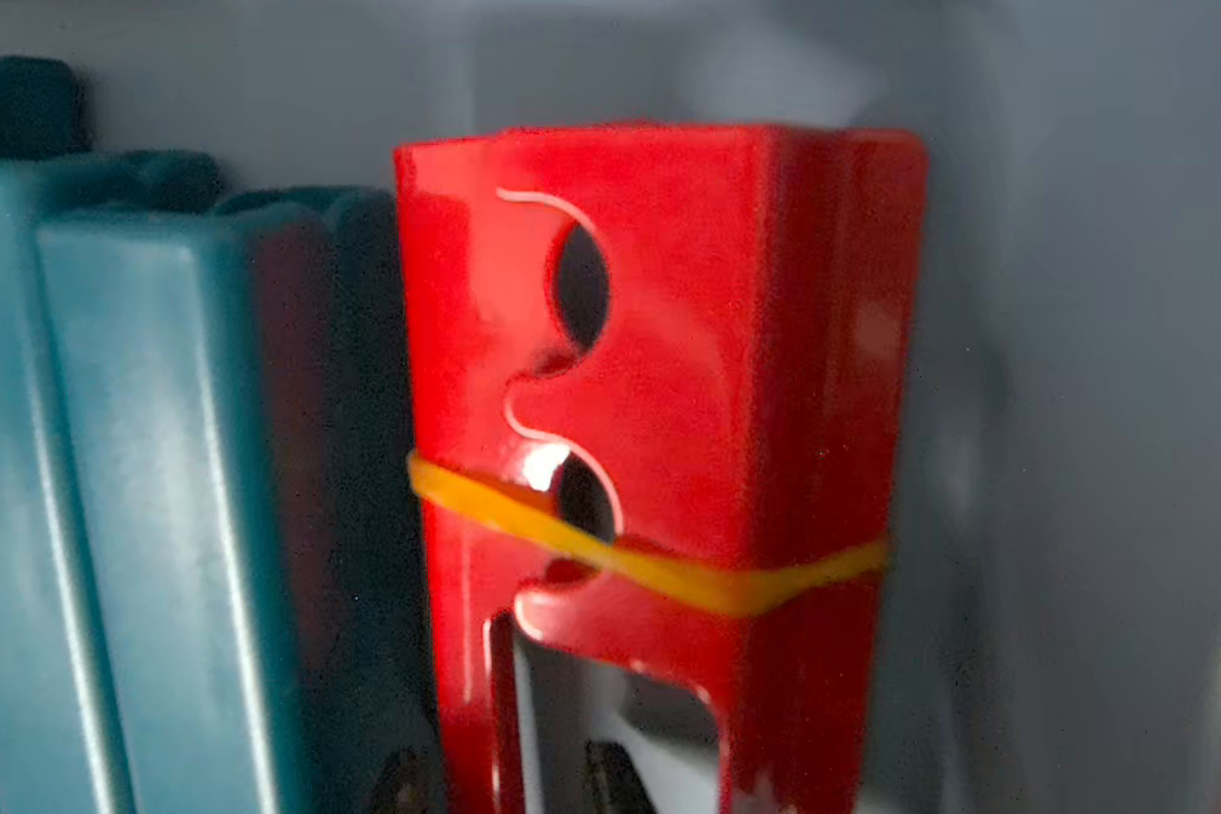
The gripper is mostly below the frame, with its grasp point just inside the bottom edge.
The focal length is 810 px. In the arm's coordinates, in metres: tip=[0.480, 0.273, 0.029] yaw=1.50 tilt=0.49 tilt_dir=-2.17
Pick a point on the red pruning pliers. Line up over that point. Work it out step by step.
Red pruning pliers: at (648, 376)
Going straight down, the gripper lands at: (533, 807)
Offset right in the image ≈ 0.014 m
Offset up in the image ≈ 0.052 m
Image right, in the arm's axes = (cos(yaw), sin(yaw)) = (cos(1.50), sin(1.50)) = (0.071, 0.997)
Image up, in the arm's axes = (-sin(yaw), cos(yaw)) = (-0.997, 0.071)
Move = offset right · image right + offset up · image up = 0.014 · (0.071, 0.997) + 0.052 · (-0.997, 0.071) = (-0.051, 0.018) m
New position = tip + move = (0.480, 0.273) + (-0.051, 0.018) = (0.429, 0.291) m
Distance to move = √((-0.051)² + 0.018²) = 0.054 m
Already lined up (within 0.02 m)? 0.054 ≥ 0.02, so no
